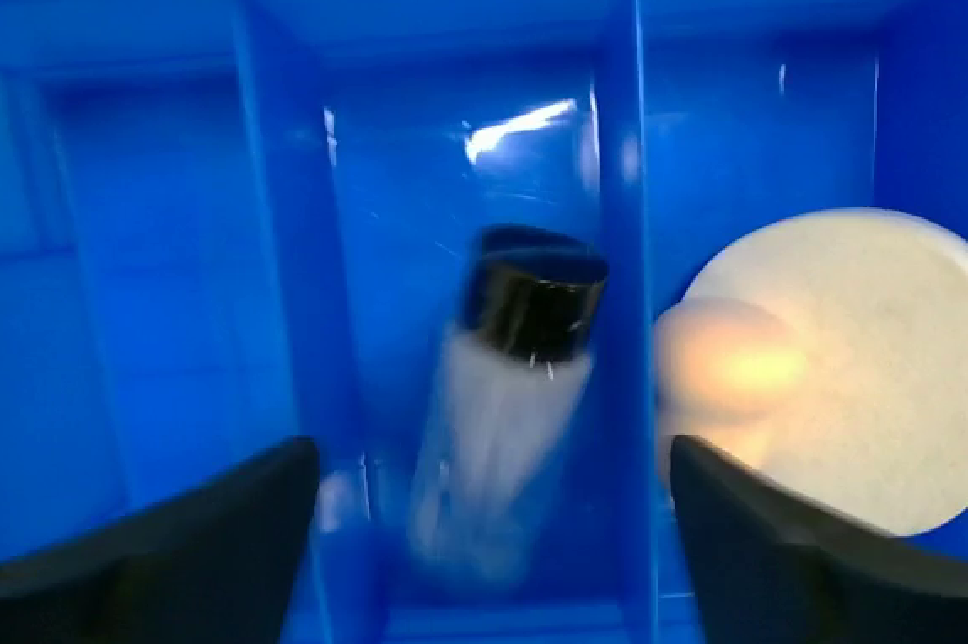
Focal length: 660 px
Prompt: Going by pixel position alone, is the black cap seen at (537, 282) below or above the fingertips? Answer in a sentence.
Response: In the image, the black cap seen at (537, 282) is above the fingertips.

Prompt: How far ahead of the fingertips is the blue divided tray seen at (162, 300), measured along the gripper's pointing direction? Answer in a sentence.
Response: Only counting the approach direction, the blue divided tray seen at (162, 300) is forward of the fingertip plane by 6.5 centimetres.

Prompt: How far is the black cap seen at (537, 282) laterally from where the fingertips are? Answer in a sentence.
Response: The side-to-side move that centers the gripper on the black cap seen at (537, 282) is 1.1 centimetres to the right.

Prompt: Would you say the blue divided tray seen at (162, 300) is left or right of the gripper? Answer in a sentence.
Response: From the hand's current position, the blue divided tray seen at (162, 300) is to the left.

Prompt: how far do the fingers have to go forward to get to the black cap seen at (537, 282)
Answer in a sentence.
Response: The approach-axis offset between the TCP and the black cap seen at (537, 282) is 2.8 centimetres.

